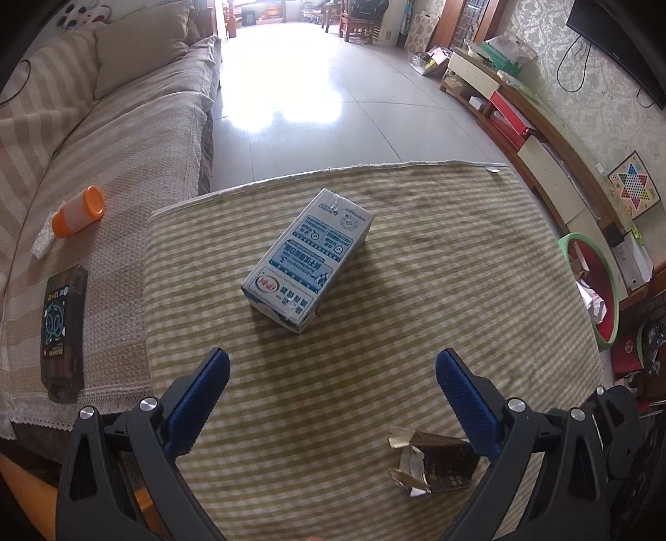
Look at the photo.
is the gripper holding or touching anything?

Not holding anything

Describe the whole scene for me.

Two dark gripper arms with blue pads reach over a table covered in a checked cloth, with a blue-and-white carton and a small open box on it. A sofa with a striped cover is on the left, holding an orange-capped bottle and a dark package. A shiny tiled floor runs back into the room, with a low cabinet and a wall-mounted TV on the right.

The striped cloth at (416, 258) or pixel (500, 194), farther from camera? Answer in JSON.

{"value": "pixel (500, 194)"}

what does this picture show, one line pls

A living room seen from a robot's camera, with two blue-padded gripper arms over a cloth-covered table that has a couple of boxes on it.

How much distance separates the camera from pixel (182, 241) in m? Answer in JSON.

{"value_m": 0.220}

